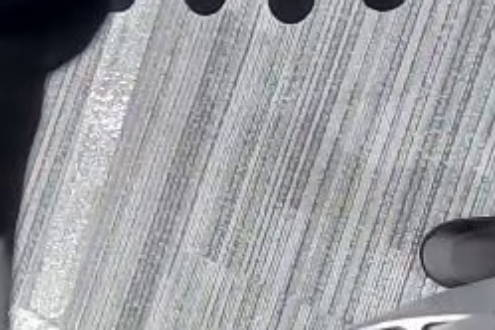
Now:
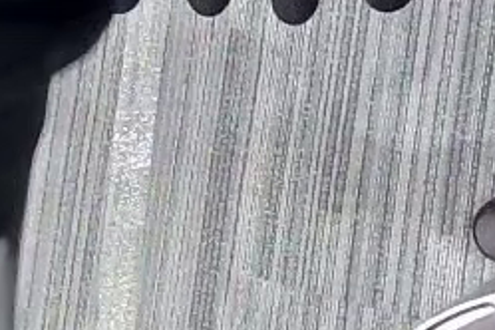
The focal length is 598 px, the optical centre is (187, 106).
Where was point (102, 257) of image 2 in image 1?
[56, 210]
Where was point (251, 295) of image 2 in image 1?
[195, 273]
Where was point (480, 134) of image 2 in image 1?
[445, 156]
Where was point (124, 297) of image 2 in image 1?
[69, 253]
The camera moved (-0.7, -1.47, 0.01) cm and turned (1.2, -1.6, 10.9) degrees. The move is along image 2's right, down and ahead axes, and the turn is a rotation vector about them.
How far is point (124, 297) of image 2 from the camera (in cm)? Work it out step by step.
Match in image 1: (69, 253)
Lens distortion: small
Corrected for the turn = (69, 253) rotated by (-1.2, 1.6, -10.9) degrees = (117, 284)
Disparity in y = 284 - 297 = -13 px
Pixels from centre = 284 - 106 = 178 px
Depth = (focal length · move down - pixels from centre · move ahead) / disparity = (598 · (-1.47) - 178 · 0.01) / (-13) = (-879.06 - 1.78) / (-13) = -880.84 / (-13) = 67.8 cm
